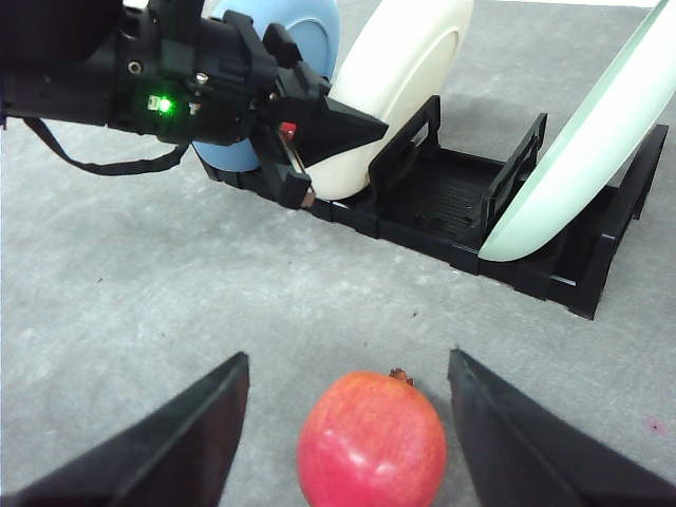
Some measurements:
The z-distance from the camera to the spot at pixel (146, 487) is 7.3 cm.
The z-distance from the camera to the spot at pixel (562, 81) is 51.4 cm.
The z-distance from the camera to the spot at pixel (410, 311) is 35.6 cm.
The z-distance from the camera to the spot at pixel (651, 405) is 27.9 cm.
